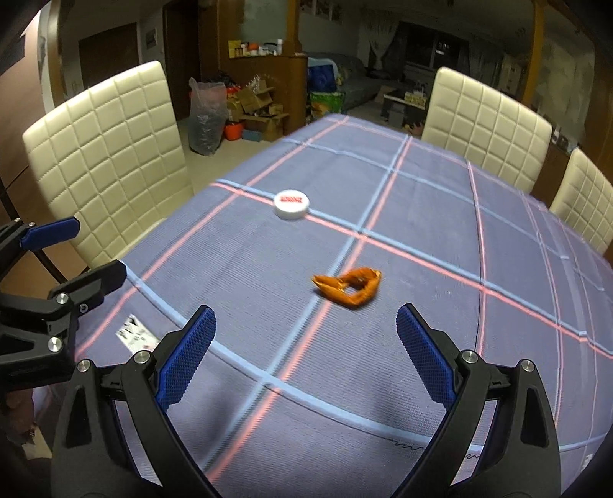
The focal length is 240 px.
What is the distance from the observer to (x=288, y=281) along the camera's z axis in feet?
0.65

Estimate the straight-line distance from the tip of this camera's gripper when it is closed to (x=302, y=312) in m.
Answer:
0.05

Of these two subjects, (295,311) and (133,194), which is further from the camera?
(133,194)

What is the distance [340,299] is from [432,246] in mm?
131

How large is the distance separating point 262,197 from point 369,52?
610.9cm

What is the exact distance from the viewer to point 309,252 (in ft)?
0.73

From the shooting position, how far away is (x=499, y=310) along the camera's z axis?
17.8 cm

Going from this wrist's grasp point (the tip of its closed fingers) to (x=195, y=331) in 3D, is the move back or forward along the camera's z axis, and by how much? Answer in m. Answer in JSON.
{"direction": "back", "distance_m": 0.043}

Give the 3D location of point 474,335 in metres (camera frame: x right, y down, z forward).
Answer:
(0.152, 0.081, 0.162)

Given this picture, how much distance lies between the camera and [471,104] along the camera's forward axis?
0.43 meters

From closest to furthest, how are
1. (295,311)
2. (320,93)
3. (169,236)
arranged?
(295,311) → (169,236) → (320,93)

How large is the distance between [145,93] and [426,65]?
6.22m

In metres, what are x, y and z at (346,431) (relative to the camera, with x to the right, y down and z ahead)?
(0.027, 0.122, 0.118)

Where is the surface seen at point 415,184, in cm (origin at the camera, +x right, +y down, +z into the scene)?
(16.4, -9.2, 31.7)

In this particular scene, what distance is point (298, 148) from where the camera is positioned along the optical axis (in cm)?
37.0

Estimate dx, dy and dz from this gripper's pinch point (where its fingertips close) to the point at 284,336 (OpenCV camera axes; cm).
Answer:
(-1.7, 3.1, 3.6)

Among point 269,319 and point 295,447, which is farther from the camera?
point 269,319

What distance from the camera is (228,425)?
116 mm

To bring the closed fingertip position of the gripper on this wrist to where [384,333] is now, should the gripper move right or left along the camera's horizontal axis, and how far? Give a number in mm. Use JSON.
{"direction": "right", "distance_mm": 60}

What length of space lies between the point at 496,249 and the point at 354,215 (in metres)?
0.20

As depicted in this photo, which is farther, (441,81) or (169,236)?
(441,81)

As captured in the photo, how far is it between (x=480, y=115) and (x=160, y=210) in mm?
914

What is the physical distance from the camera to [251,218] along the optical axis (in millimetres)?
248

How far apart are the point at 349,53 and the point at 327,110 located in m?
3.30

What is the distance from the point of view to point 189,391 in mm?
129

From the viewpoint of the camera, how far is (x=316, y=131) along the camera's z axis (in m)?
0.43

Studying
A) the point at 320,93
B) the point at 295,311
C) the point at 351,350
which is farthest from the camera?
the point at 320,93
